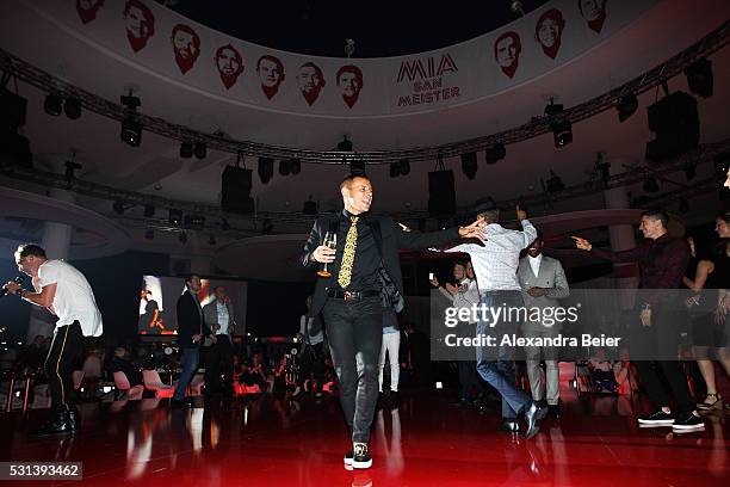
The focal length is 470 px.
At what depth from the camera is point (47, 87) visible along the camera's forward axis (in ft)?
24.8

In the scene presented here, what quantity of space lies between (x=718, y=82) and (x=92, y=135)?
12637 mm

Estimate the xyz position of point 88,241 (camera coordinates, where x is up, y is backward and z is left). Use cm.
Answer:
(6, -1445, 852)

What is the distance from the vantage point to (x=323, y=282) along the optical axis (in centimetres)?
275

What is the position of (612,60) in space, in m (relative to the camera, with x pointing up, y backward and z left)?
(3.16, -8.09, -4.27)

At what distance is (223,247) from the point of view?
1627 cm

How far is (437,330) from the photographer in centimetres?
1425

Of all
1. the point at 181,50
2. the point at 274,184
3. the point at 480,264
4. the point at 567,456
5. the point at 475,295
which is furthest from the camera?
the point at 274,184

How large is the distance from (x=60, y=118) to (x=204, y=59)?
344 centimetres

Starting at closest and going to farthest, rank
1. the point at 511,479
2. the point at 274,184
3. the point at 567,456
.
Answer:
the point at 511,479 → the point at 567,456 → the point at 274,184

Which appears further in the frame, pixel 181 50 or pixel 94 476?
pixel 181 50

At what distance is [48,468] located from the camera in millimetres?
2604

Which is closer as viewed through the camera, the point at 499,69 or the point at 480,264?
the point at 480,264

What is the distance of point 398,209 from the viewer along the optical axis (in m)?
15.9

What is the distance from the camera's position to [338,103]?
10000 mm

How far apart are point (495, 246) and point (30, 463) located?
3.36 m

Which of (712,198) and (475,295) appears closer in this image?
(475,295)

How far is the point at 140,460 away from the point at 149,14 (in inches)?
311

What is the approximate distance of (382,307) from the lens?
9.02 feet

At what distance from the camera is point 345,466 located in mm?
2545

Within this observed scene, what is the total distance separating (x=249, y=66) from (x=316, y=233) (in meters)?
7.76

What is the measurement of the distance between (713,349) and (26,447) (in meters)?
6.16

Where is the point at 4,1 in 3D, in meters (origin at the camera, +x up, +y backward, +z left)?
(3.43, -6.65, 5.12)
